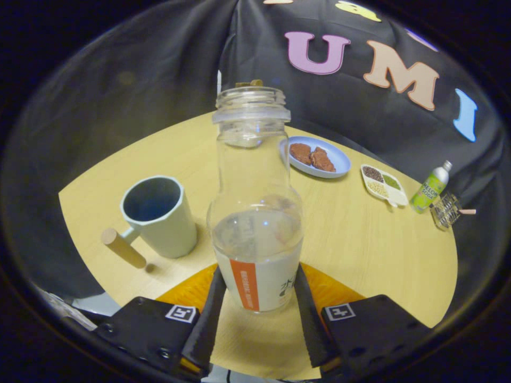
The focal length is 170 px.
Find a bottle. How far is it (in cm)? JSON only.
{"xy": [255, 206], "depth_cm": 8.6}
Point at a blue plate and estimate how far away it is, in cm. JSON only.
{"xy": [337, 157], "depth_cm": 47.0}
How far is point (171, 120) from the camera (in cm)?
66.1
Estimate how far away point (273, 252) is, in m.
0.088
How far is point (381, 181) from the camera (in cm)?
40.4
